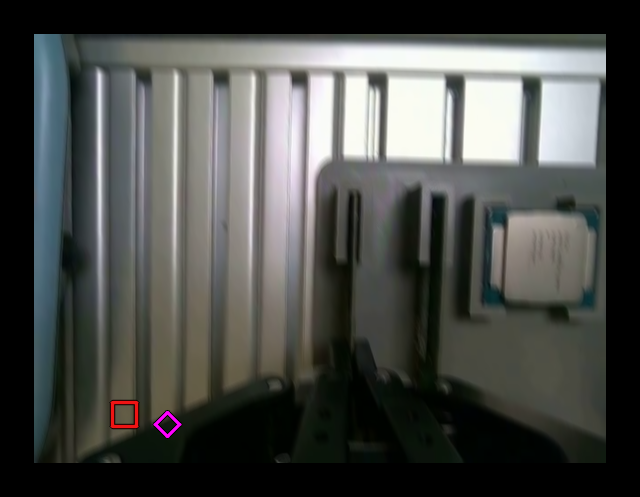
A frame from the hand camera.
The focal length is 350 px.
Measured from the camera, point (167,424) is 3.3 inches away.
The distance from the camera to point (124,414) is 7.4 inches.
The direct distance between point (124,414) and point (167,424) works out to 5.2 inches.
